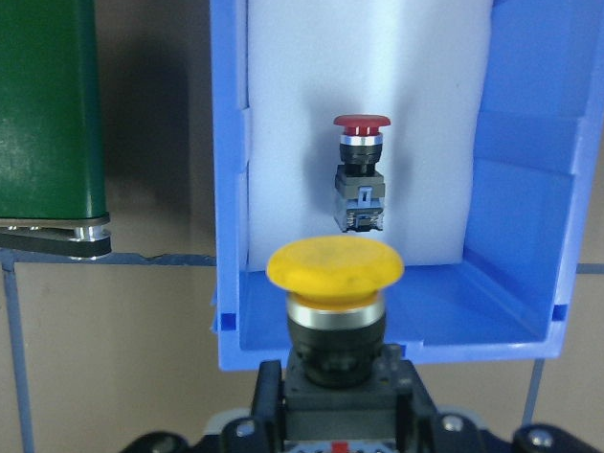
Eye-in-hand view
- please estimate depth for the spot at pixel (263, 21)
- Looks like 31.3 cm.
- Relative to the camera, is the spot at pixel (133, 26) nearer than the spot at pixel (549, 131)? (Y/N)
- N
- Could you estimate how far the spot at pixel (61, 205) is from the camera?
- 28.0 cm, roughly.
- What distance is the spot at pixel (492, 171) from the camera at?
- The depth is 33.0 cm.
